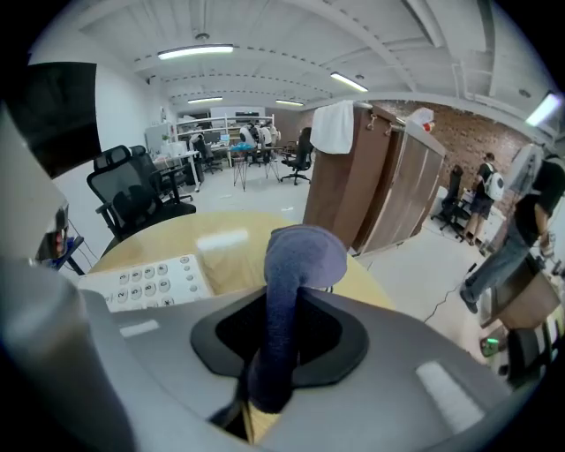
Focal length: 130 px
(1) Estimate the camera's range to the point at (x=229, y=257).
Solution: approximately 21.1 centimeters
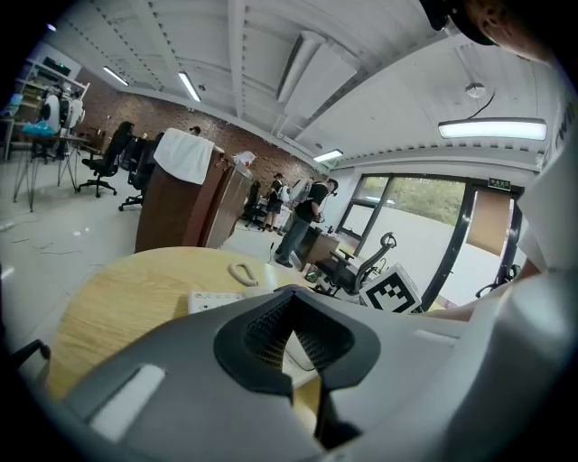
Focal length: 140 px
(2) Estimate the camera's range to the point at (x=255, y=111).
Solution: approximately 286.9 centimeters
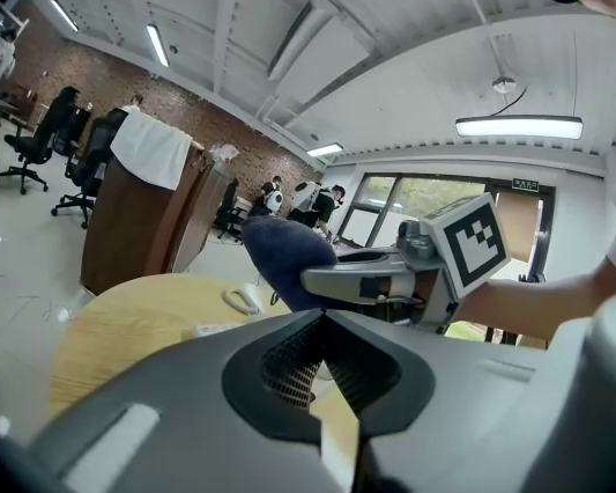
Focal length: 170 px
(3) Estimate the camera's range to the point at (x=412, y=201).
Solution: approximately 265.5 centimeters
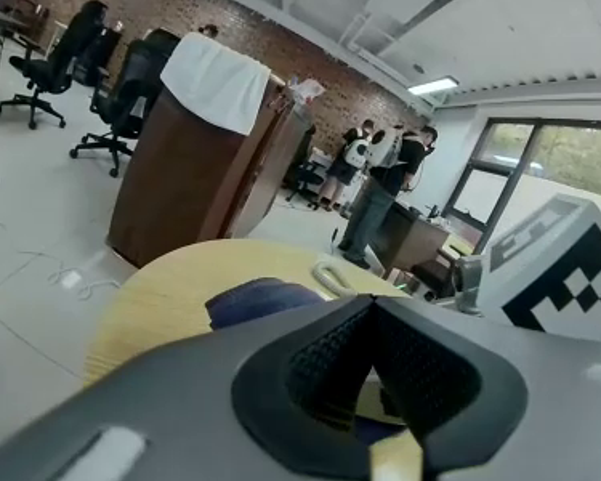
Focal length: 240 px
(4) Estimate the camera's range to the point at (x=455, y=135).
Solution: approximately 310.3 centimeters
